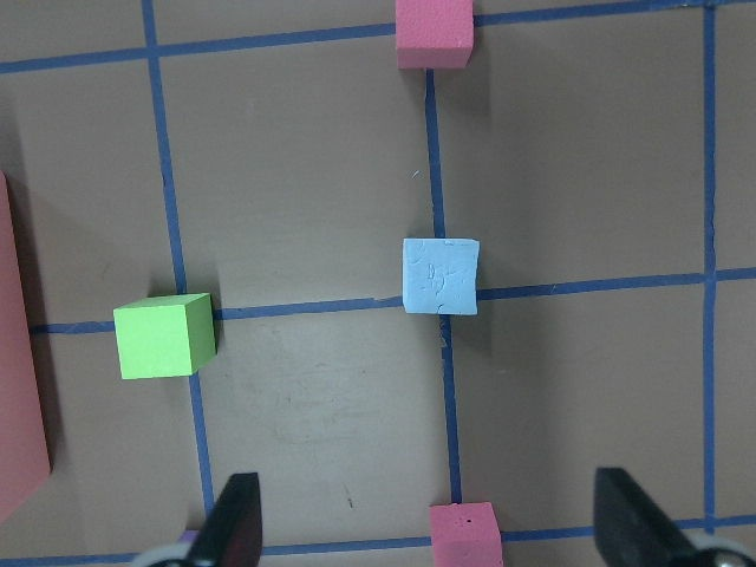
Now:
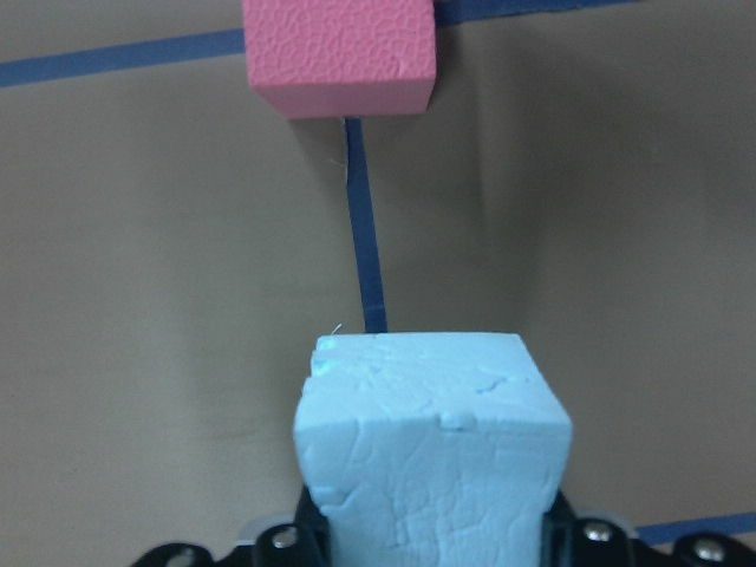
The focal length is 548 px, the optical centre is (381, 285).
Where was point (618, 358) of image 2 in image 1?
[555, 194]
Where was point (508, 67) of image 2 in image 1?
[506, 47]
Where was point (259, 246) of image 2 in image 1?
[380, 131]
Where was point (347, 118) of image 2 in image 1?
[428, 69]
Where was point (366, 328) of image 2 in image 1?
[430, 175]
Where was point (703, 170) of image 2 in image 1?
[599, 101]
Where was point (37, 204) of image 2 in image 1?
[272, 106]
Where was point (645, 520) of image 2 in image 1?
[567, 280]
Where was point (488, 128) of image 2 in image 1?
[495, 76]
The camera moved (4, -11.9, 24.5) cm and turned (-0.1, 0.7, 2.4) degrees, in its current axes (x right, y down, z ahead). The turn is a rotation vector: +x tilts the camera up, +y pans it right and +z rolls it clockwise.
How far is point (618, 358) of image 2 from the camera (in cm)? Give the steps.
Match in image 1: (555, 194)
Lens distortion: small
With the camera's turn undone = (555, 194) rotated by (0.1, -0.7, -2.4) degrees = (544, 186)
Parallax in y = 186 − 358 = -172 px
Pixels from centre = 186 − 285 = -99 px
Depth = (focal length × move down − pixels from centre × move ahead) ÷ parallax = (548 × (-11.9) − (-99) × 24.5) ÷ (-172) = (-6521.2 − (-2425.5)) ÷ (-172) = -4095.7 ÷ (-172) = 23.8 cm
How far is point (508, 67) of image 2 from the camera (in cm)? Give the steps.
Match in image 1: (506, 47)
Lens distortion: small
With the camera's turn undone = (506, 47) rotated by (0.1, -0.7, -2.4) degrees = (489, 42)
Parallax in y = 42 − 67 = -25 px
Pixels from centre = 42 − 285 = -243 px
Depth = (focal length × move down − pixels from centre × move ahead) ÷ parallax = (548 × (-11.9) − (-243) × 24.5) ÷ (-25) = (-6521.2 − (-5953.5)) ÷ (-25) = -567.7 ÷ (-25) = 22.7 cm
